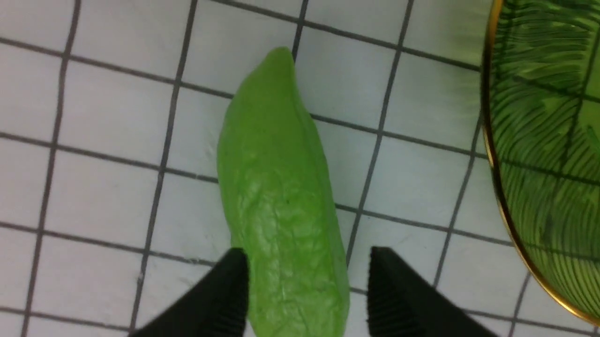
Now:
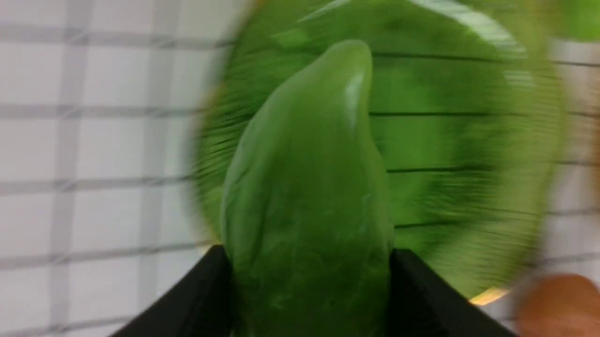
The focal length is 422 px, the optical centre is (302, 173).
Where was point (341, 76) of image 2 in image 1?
moved
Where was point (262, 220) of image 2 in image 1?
moved
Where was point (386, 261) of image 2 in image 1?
on the gripper
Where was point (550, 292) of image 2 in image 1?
out of view
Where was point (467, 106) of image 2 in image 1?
out of view
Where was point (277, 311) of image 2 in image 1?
moved
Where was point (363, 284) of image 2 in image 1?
moved
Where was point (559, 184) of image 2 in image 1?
out of view
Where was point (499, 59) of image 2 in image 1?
out of view
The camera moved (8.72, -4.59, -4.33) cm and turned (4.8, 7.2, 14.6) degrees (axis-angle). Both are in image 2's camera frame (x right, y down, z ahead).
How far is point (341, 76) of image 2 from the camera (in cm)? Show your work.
Match in image 1: it moved, so can't triangulate
Depth ≈ 10.3 cm
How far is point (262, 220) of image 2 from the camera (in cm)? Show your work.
Match in image 1: it moved, so can't triangulate
Depth ≈ 10.1 cm
